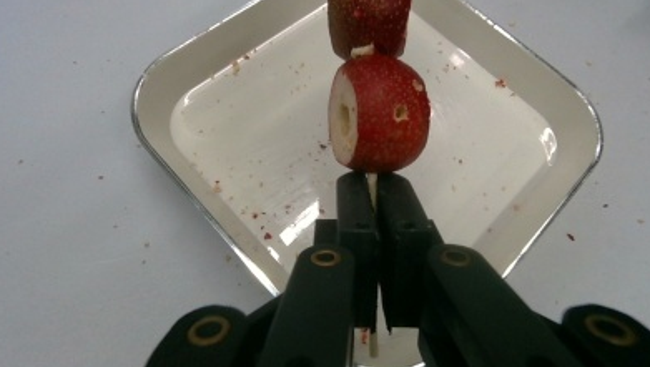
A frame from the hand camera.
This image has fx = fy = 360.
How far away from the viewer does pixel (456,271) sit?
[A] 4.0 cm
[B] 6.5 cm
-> [B] 6.5 cm
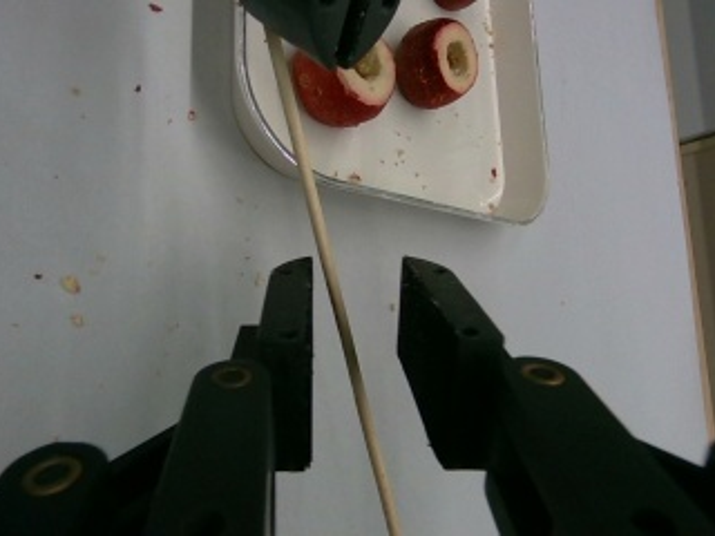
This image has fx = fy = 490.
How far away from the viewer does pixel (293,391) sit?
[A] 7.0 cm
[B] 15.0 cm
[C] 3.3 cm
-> [A] 7.0 cm
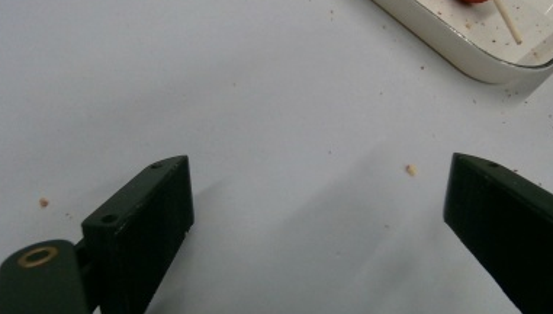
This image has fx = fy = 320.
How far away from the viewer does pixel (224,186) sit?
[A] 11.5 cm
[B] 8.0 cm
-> [A] 11.5 cm
